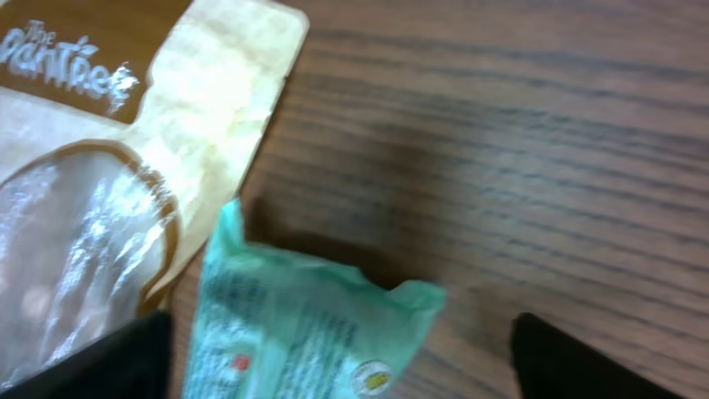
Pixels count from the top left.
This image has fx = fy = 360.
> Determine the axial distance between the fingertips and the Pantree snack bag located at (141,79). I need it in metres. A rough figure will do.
Approx. 0.06 metres
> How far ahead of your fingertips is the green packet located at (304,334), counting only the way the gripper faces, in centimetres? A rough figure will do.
Approx. 1 centimetre
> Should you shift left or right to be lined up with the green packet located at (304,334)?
Left
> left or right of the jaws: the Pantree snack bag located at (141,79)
Left
